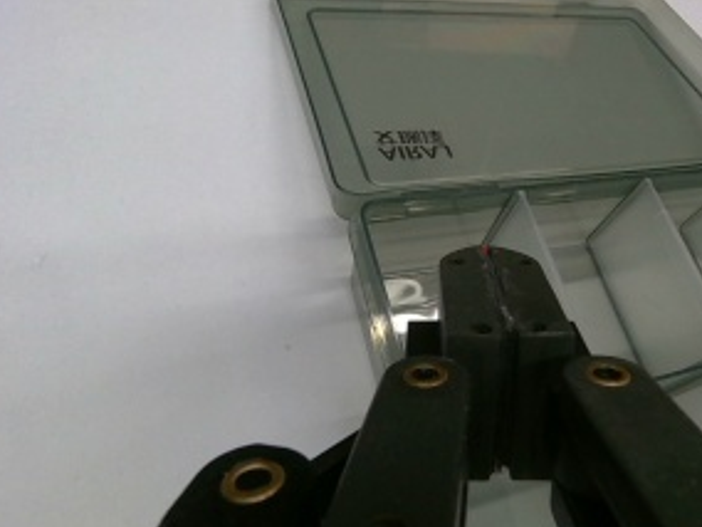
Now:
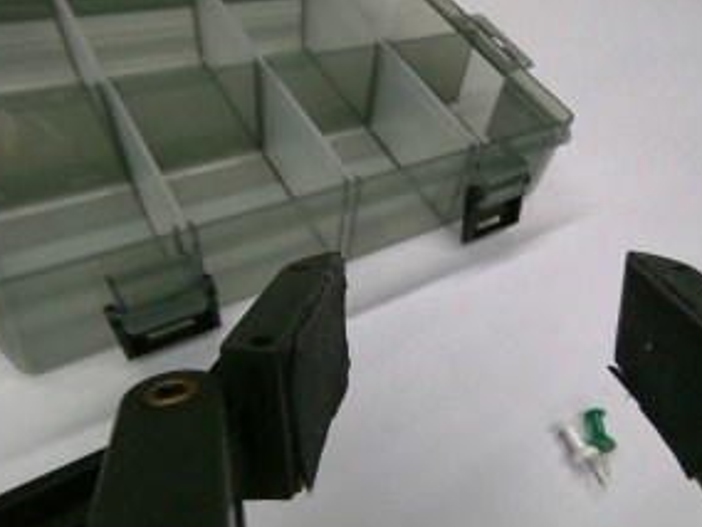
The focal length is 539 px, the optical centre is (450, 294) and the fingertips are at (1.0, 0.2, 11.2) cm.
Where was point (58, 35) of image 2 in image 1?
[492, 223]
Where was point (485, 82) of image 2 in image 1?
out of view
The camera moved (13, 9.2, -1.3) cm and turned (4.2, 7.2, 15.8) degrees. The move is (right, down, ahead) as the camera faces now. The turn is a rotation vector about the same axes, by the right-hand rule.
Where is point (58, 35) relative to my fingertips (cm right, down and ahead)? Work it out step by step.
Match in image 1: (492, 223)
Lens distortion: small
Corrected for the turn = (492, 223) rotated by (-4.2, -7.2, -15.8) degrees = (410, 263)
Parallax in x = 410 - 58 = 352 px
Pixels from centre = 410 - 450 = -40 px
Depth = (focal length * move right - pixels from centre * move ahead) / parallax = (539 * 13 - (-40) * (-1.3)) / 352 = (7007 - 52) / 352 = 6955 / 352 = 19.8 cm
Right of the camera ≈ -14.6 cm
Down from the camera ≈ -9.6 cm
From the fingertips = (right, down, depth) - fingertips = (-14.6, -9.6, 19.8) - (1.0, 0.2, 11.2) = (-15.6, -9.8, 8.6) cm
Between the fingers? no
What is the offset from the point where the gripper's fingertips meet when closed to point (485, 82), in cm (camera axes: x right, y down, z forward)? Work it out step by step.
Match in image 1: out of view, so can't triangulate
Estimated depth ≈ 23.6 cm
Right of the camera = (x - centre x) * depth / focal length = (485 - 450) * 23.6 / 539 = 1.5 cm
Down from the camera = (y - centre y) * depth / focal length = (82 - 294) * 23.6 / 539 = -9.3 cm
From the fingertips = (right, down, depth) - fingertips = (1.5, -9.3, 23.6) - (1.0, 0.2, 11.2) = (0.5, -9.5, 12.4) cm
Between the fingers? no
